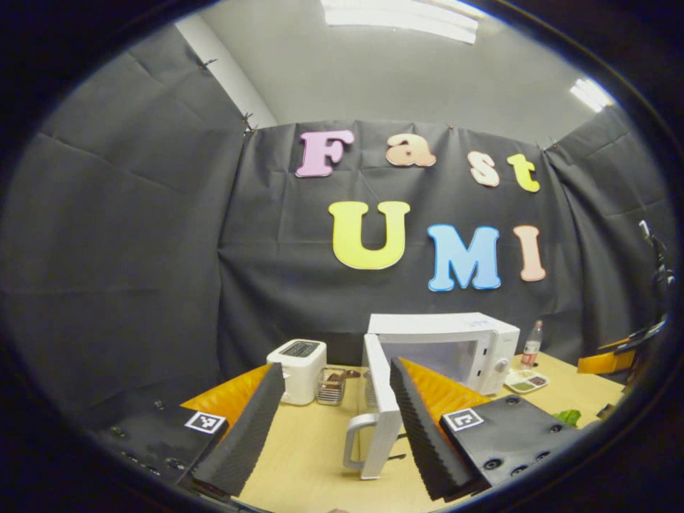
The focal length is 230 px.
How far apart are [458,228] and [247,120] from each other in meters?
1.462

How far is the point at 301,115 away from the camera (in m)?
2.295

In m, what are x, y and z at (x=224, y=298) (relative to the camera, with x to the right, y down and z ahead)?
(-0.529, 0.212, 0.917)

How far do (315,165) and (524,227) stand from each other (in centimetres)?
115.6

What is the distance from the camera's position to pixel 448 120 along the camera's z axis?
1977 millimetres

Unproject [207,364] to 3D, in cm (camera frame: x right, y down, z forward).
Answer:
(-56.4, 51.6, 73.8)

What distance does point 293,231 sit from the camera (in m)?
0.968

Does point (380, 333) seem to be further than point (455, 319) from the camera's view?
No

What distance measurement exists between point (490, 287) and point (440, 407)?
1023mm

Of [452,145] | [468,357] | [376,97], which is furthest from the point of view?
[376,97]

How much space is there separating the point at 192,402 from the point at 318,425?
534 millimetres

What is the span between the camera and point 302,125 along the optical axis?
1.152 m

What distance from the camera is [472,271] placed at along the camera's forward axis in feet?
2.948

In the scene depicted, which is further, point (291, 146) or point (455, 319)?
point (291, 146)

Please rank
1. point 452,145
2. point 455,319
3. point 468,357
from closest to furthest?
point 468,357, point 455,319, point 452,145

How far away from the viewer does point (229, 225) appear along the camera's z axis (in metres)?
0.966

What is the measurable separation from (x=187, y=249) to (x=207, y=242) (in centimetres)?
12.3

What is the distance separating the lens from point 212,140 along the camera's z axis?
84.4cm

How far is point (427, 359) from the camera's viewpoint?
64.0 cm

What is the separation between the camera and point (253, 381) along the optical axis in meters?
0.107

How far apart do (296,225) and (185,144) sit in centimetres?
66.7

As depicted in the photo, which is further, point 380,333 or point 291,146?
point 291,146

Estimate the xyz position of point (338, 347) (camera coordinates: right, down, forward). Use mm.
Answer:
(-14, 427, 876)
